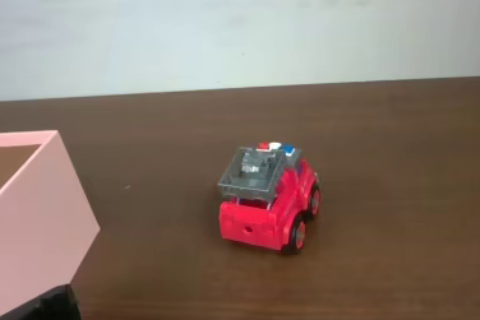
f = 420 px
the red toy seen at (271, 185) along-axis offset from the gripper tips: 191 mm
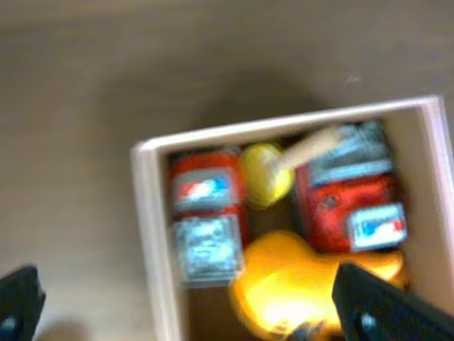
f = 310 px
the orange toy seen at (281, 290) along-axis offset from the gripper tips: 76 mm
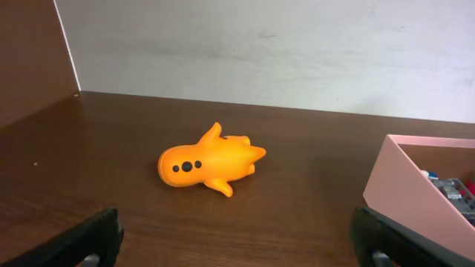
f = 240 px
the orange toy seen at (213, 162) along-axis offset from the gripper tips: 207 mm
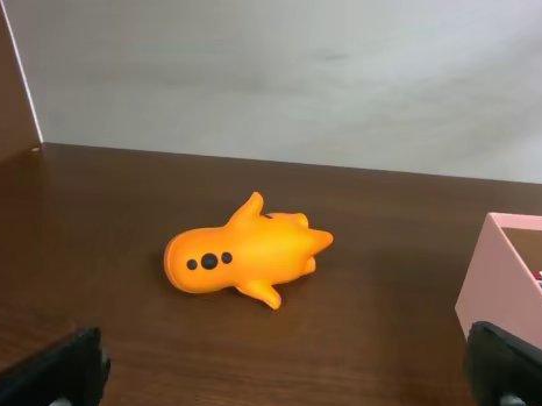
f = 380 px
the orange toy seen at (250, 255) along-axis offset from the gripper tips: 202 mm
